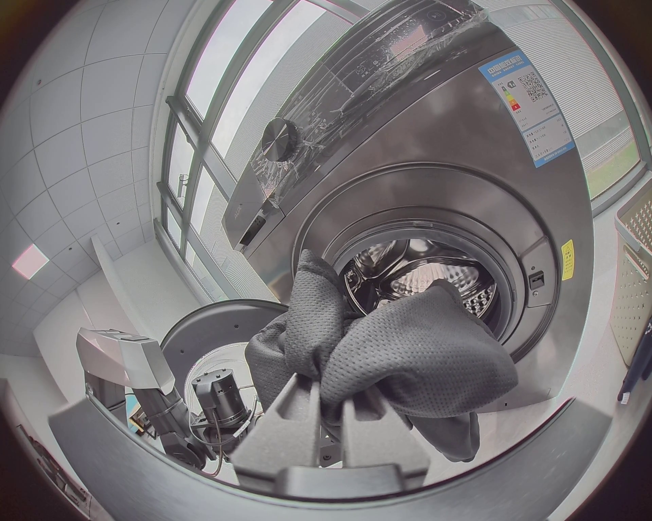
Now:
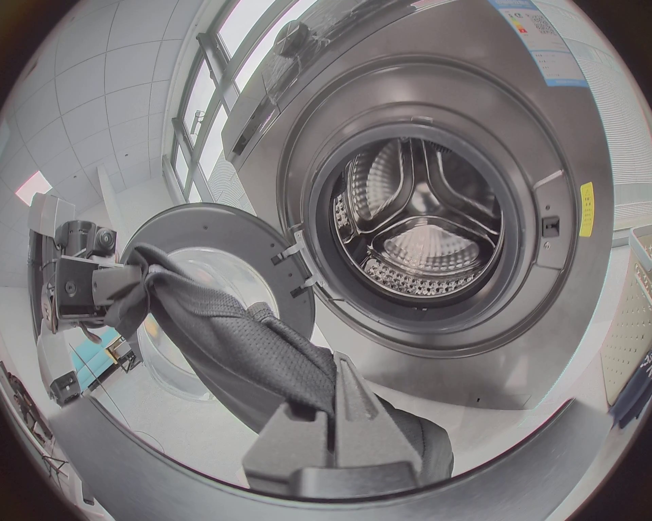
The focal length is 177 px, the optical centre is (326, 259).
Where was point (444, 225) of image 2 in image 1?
[442, 261]
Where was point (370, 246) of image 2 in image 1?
[378, 289]
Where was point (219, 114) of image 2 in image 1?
[202, 175]
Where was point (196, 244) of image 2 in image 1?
[232, 341]
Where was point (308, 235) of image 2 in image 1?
hidden
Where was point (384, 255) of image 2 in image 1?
[395, 294]
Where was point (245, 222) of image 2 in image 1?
[271, 314]
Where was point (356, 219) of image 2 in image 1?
[361, 269]
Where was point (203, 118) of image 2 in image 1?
[187, 181]
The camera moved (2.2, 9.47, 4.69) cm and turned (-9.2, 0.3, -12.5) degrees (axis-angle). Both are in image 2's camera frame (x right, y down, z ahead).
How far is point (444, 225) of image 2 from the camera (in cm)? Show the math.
Match in image 1: (442, 261)
Lens distortion: too large to triangulate
Depth ~ 42.2 cm
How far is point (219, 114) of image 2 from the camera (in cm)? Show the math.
Match in image 1: (202, 175)
Lens distortion: too large to triangulate
Depth ~ 129.4 cm
